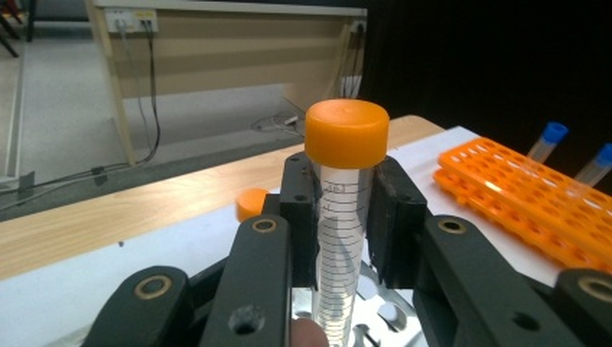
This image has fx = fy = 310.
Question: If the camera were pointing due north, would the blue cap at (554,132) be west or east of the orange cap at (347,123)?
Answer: east

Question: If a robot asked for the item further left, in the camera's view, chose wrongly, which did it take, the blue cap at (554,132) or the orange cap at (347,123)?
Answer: the blue cap

